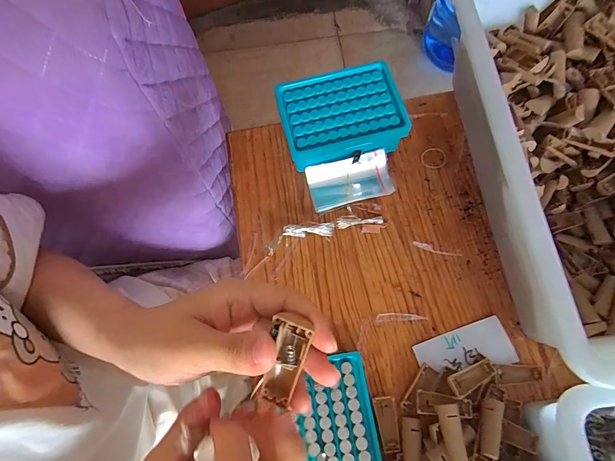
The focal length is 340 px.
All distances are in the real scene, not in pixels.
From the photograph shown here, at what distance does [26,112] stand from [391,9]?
47.34 inches

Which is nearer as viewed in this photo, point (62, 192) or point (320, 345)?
point (320, 345)

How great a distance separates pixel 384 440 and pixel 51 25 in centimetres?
44.1

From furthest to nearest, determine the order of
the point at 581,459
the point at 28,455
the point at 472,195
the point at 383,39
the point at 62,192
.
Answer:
the point at 383,39
the point at 472,195
the point at 62,192
the point at 581,459
the point at 28,455

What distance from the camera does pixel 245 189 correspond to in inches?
17.12

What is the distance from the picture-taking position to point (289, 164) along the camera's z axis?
446mm

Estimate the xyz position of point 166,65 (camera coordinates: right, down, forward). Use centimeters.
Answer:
(-13.1, -15.3, 31.7)

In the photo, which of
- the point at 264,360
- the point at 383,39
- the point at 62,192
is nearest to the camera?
the point at 264,360

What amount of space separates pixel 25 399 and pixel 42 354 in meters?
0.032

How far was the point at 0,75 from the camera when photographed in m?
0.237

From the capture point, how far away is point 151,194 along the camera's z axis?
348mm

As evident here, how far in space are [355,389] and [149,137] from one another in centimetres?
30.8

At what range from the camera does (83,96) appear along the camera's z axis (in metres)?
0.247

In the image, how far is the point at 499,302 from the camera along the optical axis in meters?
0.378

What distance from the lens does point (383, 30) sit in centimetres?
115.3

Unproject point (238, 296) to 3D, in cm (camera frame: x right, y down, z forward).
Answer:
(-3.8, 3.6, 18.8)

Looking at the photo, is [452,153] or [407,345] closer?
[407,345]

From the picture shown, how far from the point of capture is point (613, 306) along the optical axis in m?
0.329

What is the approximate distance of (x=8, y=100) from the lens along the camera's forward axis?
249 mm

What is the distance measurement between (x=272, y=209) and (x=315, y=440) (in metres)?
0.254

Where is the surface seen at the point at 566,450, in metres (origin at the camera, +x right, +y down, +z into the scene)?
(0.204, 0.173, 0.268)

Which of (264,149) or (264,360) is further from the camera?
(264,149)

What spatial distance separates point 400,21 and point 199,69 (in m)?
0.978
